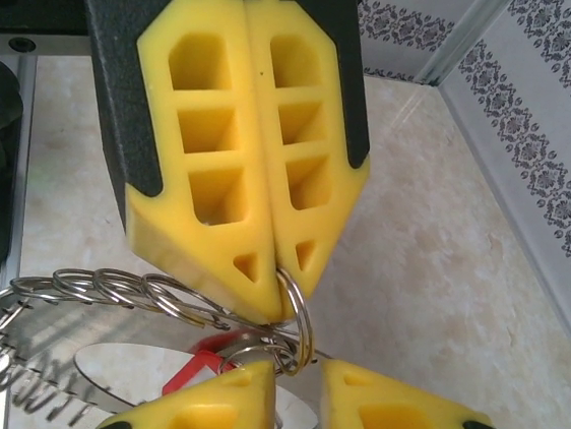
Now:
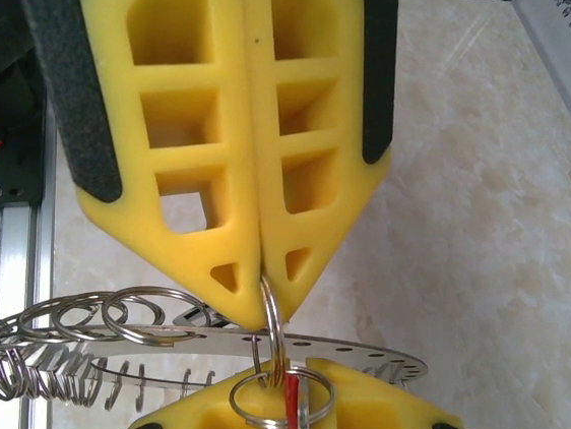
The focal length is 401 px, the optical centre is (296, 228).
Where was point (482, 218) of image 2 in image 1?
[416, 274]
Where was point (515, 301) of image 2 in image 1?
[445, 349]
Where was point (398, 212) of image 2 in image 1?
[343, 270]
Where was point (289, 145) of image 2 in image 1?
moved
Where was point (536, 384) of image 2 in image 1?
hidden
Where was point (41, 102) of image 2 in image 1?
[13, 162]
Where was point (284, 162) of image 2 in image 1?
moved
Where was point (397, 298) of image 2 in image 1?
[343, 348]
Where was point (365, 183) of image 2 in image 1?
moved
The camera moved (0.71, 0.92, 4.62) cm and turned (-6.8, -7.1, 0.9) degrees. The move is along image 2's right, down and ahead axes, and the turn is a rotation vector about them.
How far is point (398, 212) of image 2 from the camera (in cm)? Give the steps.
Match in image 1: (343, 270)
Lens distortion: small
Corrected for the turn = (343, 270) rotated by (6.8, 7.1, -0.9) degrees = (394, 221)
Shift in y = 221 - 212 = 9 px, too small to triangulate
Estimated depth: about 45.8 cm
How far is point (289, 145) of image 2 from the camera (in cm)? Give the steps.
Match in image 1: it moved, so can't triangulate
Estimated depth: about 6.4 cm
